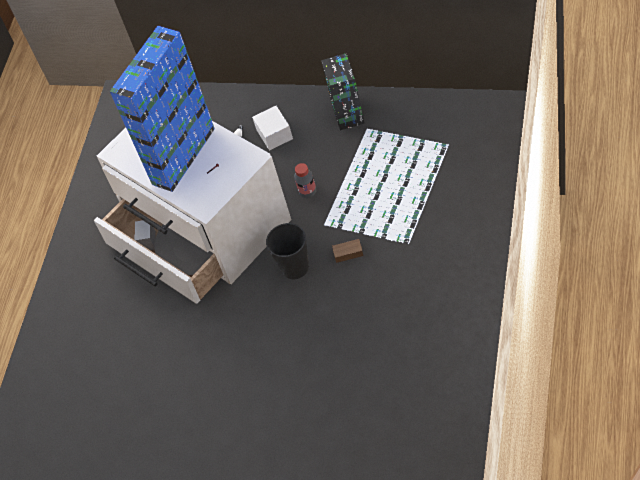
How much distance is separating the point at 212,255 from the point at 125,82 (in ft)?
1.60

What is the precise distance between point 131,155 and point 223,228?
0.28 meters

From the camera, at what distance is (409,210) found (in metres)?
2.98

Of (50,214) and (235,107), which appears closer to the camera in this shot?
(235,107)

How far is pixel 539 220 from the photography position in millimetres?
2722

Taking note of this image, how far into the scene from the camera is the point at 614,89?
4.00 meters

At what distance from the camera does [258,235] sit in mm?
2938

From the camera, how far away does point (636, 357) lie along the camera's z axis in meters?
3.47

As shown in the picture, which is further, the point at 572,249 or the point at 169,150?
the point at 572,249

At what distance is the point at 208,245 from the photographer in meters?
2.83

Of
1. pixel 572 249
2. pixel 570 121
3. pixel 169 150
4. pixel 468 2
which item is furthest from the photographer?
pixel 570 121

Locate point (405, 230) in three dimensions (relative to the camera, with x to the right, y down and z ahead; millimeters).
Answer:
(197, -22, 2950)

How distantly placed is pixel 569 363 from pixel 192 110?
4.405 feet

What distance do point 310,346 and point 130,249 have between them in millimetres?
483

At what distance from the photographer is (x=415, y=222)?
9.705ft

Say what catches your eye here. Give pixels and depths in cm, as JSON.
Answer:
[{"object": "cup", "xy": [289, 249], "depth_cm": 293.6}]

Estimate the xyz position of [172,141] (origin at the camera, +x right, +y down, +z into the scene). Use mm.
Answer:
(-316, -211, 2746)

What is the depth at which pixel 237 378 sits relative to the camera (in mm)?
2802
